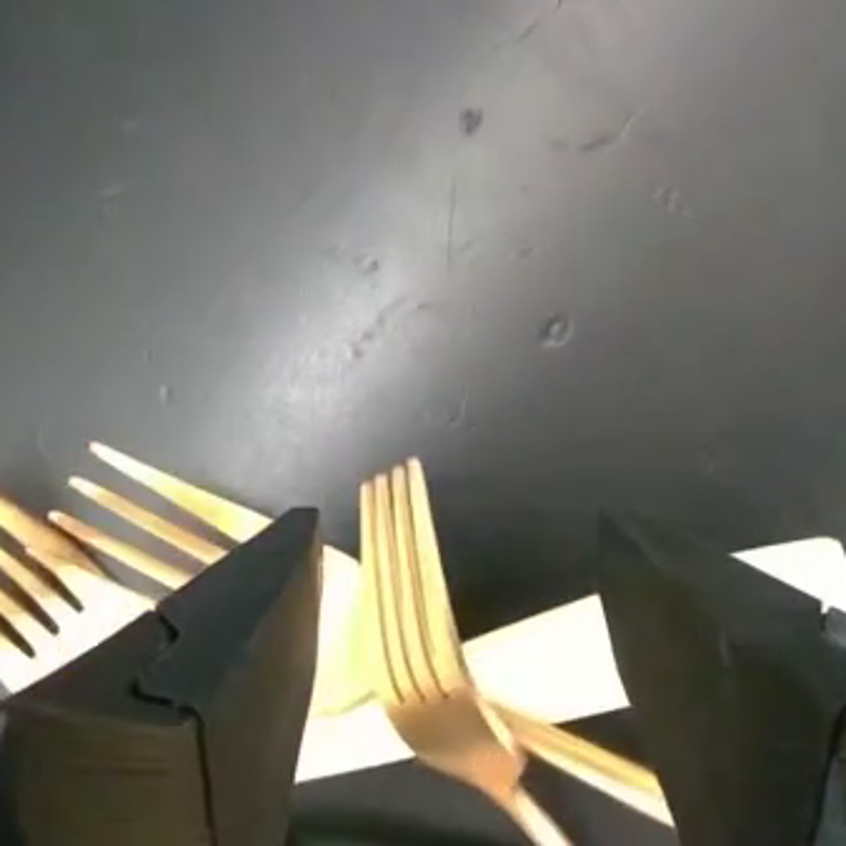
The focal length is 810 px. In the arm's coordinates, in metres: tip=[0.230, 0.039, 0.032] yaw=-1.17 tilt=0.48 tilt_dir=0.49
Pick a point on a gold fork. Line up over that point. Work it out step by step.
Gold fork: pixel (416, 601)
Going straight down, the gripper lands at: (451, 533)
Gap right in the picture: about -0.006 m
Gap up in the picture: about -0.009 m
Picture right, in the arm's axes = (cos(yaw), sin(yaw)) = (cos(-1.17), sin(-1.17)) = (0.390, -0.921)
Picture up, in the arm's axes = (-sin(yaw), cos(yaw)) = (0.921, 0.390)
Move = gap right * picture right + gap up * picture up = -0.006 * (0.390, -0.921) + (-0.009) * (0.921, 0.390) = (-0.011, 0.002) m
New position = tip + move = (0.230, 0.039) + (-0.011, 0.002) = (0.219, 0.041) m
Distance to move = sqrt((-0.011)^2 + 0.002^2) = 0.011 m
Lined up to begin with (within 0.02 m)? 0.011 < 0.02, so yes
